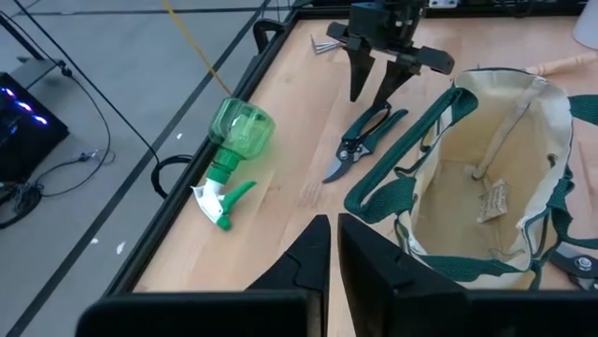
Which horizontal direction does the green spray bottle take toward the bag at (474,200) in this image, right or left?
right

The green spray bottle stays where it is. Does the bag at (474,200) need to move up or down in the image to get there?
up

